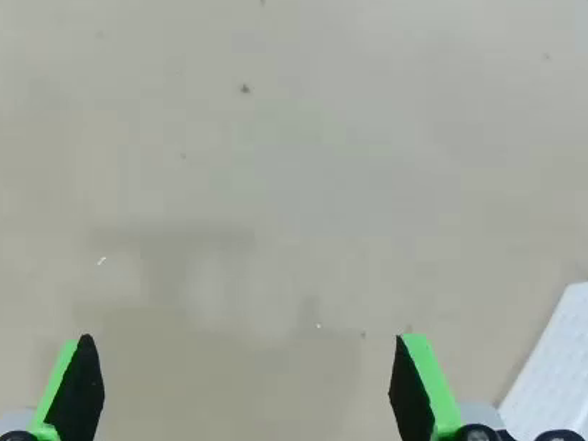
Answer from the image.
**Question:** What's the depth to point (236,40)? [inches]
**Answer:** 10.3 in

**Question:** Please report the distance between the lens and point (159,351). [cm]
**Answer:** 23.7 cm

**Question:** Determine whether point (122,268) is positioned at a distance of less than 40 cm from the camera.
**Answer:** Yes

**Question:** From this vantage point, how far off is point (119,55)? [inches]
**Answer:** 9.6 in

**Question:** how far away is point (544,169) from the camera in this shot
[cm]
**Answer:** 30.4 cm

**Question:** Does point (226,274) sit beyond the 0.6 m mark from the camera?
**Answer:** No

